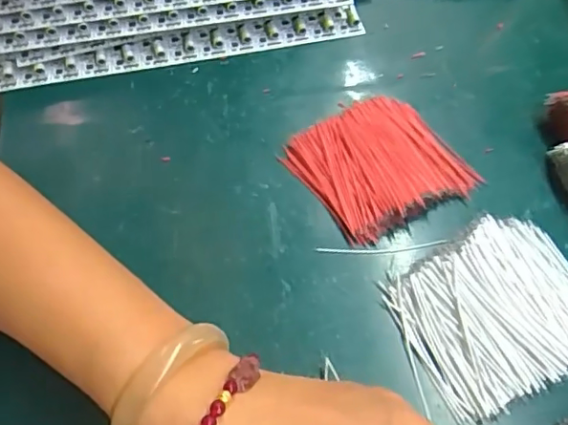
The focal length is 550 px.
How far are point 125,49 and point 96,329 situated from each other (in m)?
0.260

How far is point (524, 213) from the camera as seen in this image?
0.365 meters

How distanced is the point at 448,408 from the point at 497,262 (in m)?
0.086

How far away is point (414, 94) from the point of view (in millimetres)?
412

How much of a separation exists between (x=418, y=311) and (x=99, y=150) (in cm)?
23.7

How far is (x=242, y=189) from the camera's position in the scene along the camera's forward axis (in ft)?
1.212

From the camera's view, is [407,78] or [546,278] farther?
[407,78]

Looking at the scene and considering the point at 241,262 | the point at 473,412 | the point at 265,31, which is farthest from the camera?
the point at 265,31

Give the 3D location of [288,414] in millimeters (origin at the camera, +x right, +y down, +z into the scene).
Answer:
(2, 79, 221)

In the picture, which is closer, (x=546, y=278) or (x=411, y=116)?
(x=546, y=278)

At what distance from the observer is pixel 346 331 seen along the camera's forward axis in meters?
0.328

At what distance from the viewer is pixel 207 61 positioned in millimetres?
427

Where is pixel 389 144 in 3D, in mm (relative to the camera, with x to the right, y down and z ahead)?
(70, -45, 366)

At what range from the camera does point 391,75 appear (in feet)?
1.379

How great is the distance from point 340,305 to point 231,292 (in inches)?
2.58

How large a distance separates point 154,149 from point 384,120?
16.0 cm

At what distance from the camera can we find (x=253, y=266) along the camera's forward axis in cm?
34.2

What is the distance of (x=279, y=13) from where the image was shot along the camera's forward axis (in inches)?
17.03

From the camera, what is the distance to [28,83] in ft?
1.342

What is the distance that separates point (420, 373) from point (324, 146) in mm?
155

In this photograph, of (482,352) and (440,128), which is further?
(440,128)

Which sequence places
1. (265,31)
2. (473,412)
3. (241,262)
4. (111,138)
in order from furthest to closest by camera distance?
(265,31) > (111,138) > (241,262) > (473,412)

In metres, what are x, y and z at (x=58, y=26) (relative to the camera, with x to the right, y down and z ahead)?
(-0.168, -0.139, 0.404)
